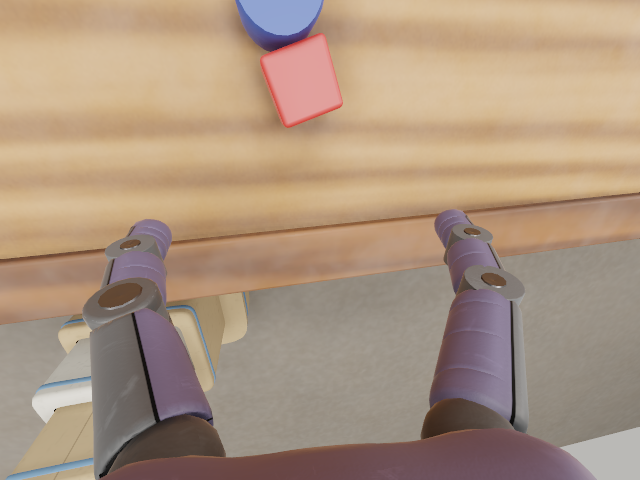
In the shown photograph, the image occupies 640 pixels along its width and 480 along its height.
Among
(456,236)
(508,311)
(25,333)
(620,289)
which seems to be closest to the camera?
(508,311)

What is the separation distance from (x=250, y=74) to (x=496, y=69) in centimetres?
23.7

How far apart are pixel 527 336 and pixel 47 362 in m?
2.786

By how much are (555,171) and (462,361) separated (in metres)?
0.385

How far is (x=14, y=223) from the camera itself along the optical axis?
248 mm

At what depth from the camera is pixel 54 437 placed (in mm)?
520

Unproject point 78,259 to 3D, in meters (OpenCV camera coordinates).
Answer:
(-0.232, 0.019, 0.258)

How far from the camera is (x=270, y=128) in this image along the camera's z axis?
0.252 meters

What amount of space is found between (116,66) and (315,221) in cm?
21.4

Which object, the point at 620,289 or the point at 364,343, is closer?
the point at 364,343

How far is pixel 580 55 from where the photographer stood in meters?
0.273

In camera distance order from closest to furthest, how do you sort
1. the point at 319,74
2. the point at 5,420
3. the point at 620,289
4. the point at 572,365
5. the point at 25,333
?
the point at 319,74, the point at 25,333, the point at 5,420, the point at 620,289, the point at 572,365

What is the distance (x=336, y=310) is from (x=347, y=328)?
0.156 meters

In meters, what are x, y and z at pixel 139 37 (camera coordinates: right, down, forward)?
(-0.139, -0.156, 0.207)

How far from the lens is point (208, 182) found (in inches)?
10.35

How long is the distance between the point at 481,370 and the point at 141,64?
0.291 meters

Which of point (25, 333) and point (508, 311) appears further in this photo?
point (25, 333)

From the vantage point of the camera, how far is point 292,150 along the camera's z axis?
26.4cm

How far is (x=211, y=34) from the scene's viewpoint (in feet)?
0.703

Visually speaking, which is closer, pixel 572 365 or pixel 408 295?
pixel 408 295

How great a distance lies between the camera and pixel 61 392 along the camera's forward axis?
1.858 ft

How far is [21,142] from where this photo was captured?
0.731ft

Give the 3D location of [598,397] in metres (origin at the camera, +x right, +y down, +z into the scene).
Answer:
(2.558, 1.447, 2.469)
